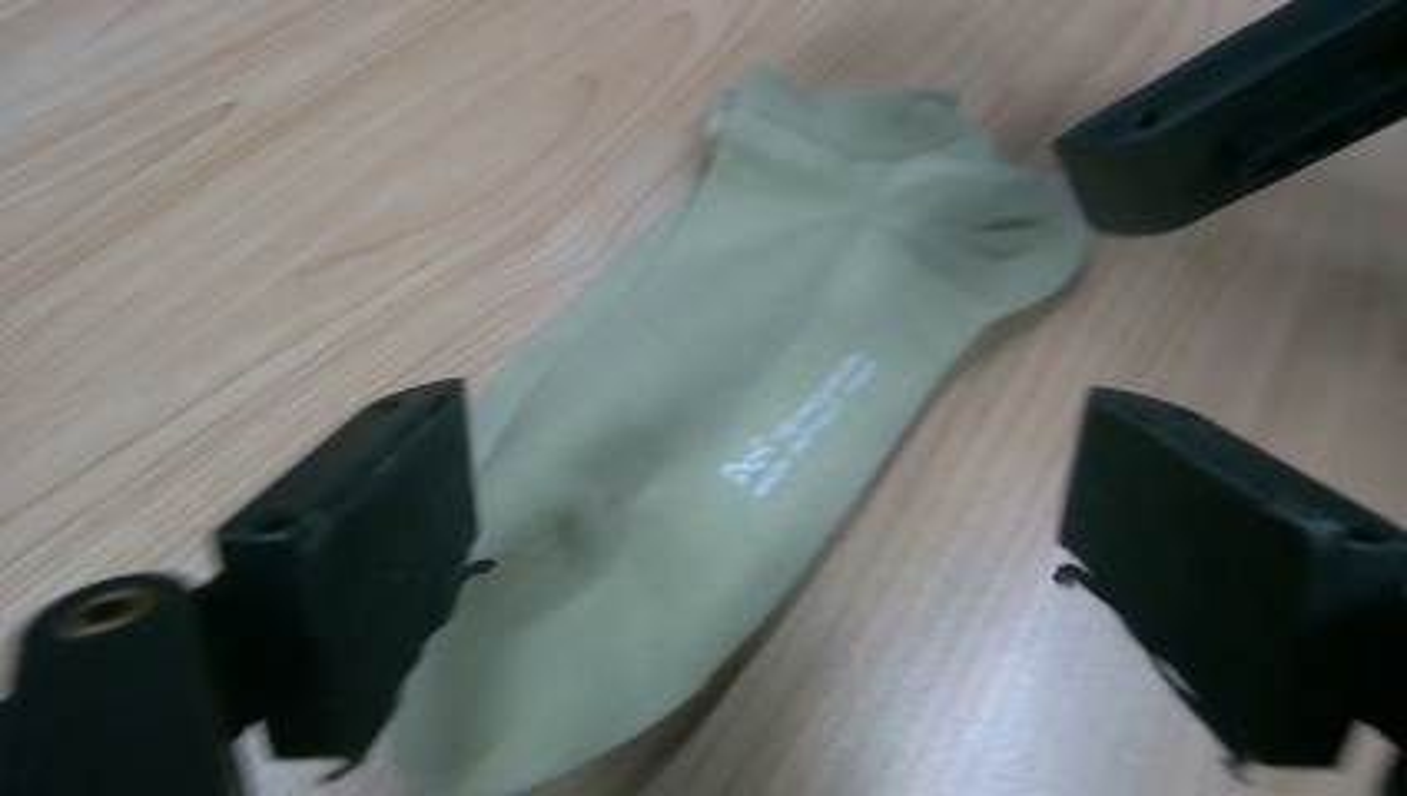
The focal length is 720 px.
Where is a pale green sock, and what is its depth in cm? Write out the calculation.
Pixel: (691, 422)
Endpoints: (553, 323), (811, 553)
Span in the image = sqrt((811 - 553)^2 + (553 - 323)^2) = 346 px
Physical span: about 7.8 cm
Distance from the camera = focal length * physical span / span in the image = 720 * 7.8 / 346 = 16.2 cm
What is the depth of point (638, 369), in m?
0.165
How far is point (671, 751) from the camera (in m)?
0.129
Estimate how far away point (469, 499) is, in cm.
9.5
